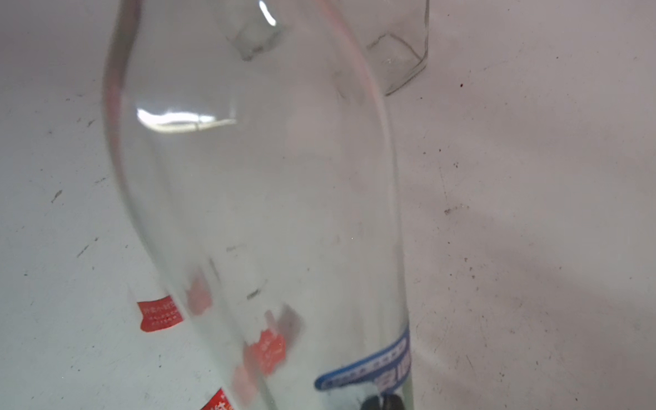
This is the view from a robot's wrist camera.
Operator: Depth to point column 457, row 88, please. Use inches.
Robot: 11.4 in
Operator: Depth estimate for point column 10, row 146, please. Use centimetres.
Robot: 36.4 cm
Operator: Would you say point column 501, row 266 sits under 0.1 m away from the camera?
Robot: No
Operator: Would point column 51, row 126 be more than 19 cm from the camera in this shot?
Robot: Yes
